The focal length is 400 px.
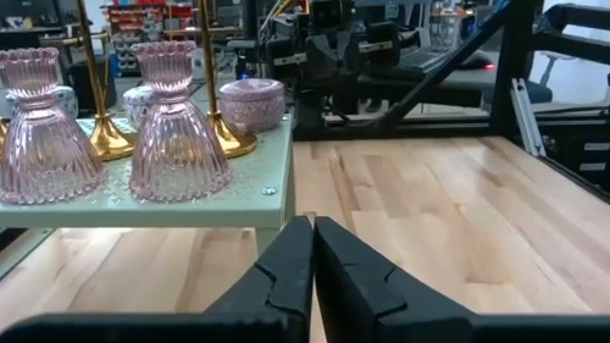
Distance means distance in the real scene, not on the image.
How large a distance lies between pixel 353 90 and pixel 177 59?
0.506 m

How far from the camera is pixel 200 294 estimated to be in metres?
0.344

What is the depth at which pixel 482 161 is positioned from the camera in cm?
56.7

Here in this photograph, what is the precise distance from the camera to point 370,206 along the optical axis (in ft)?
1.537

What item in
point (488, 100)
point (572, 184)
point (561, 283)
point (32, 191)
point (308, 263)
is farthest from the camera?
point (488, 100)

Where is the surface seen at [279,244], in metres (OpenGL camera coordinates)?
(-0.006, -0.016, -0.085)

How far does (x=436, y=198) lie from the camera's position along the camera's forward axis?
0.481 meters

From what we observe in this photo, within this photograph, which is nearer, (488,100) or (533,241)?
(533,241)

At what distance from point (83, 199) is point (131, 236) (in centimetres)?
20.2

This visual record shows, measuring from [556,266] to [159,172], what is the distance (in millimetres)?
352

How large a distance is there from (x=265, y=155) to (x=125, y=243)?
22.4 centimetres

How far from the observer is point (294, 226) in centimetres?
9.8

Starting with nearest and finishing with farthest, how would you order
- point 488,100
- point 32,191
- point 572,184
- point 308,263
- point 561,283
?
point 308,263
point 32,191
point 561,283
point 572,184
point 488,100

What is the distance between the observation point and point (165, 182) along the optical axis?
23.2cm

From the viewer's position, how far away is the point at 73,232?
43.5cm

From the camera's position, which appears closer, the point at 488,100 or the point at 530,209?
the point at 530,209

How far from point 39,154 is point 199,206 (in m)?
0.108

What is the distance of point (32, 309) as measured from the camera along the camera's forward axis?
329mm

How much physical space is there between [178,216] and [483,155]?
1.606ft

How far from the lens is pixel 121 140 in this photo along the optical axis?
0.306m

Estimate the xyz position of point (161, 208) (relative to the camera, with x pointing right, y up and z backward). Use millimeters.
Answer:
(-84, -21, -226)

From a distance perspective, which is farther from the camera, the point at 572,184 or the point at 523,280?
the point at 572,184

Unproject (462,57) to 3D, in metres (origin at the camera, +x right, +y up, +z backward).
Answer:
(0.277, 0.201, -0.712)
